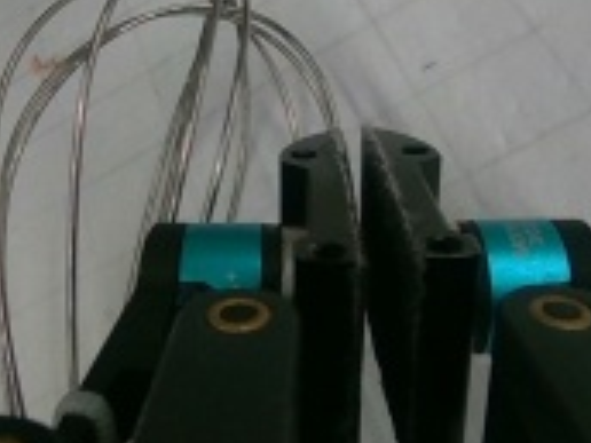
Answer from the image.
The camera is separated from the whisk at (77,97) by 6.7 inches.
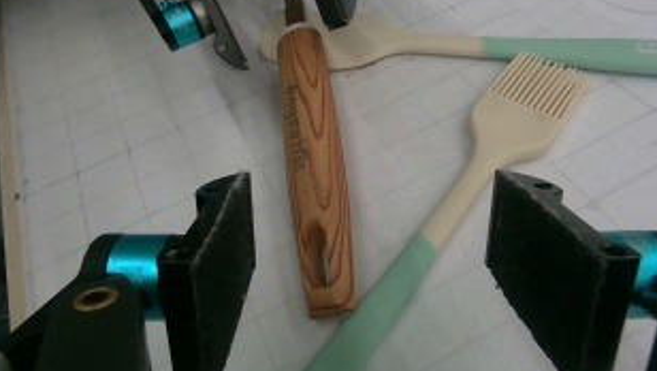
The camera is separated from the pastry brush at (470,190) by 6.3 inches.
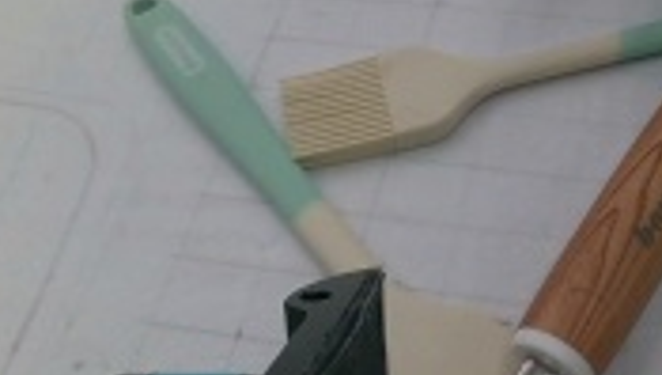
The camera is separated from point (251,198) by 9.2 inches.
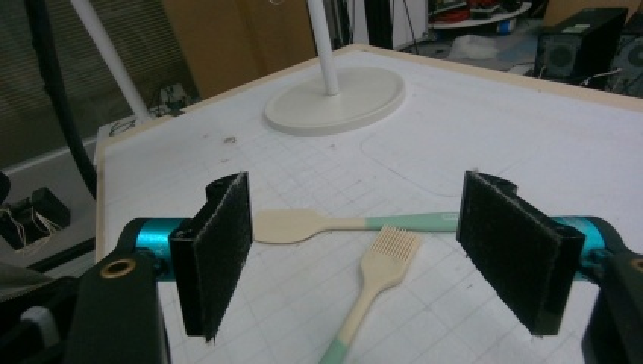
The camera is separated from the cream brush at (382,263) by 9.0 inches.
